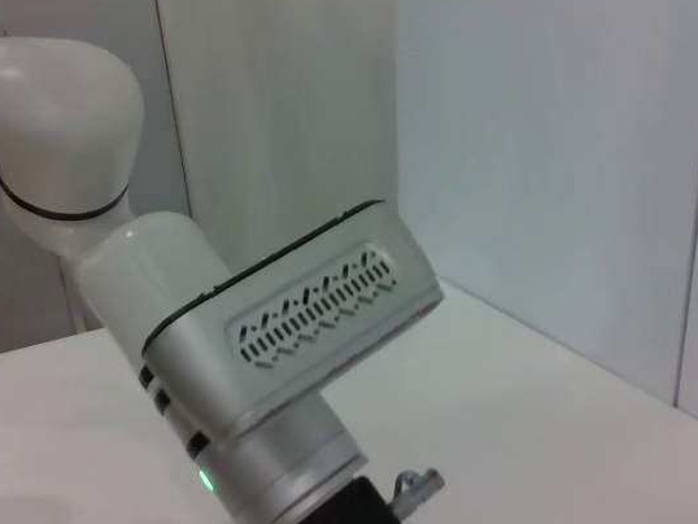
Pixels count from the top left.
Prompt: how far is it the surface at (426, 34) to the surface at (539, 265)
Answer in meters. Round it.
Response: 0.26 m.

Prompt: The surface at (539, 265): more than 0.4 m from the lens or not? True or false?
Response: True.

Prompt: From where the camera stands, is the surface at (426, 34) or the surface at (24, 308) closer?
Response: The surface at (426, 34).

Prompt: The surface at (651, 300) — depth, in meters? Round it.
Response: 0.59 m.

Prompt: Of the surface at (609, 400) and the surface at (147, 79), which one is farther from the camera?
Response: The surface at (147, 79).

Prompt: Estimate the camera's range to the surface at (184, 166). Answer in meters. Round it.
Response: 2.10 m.

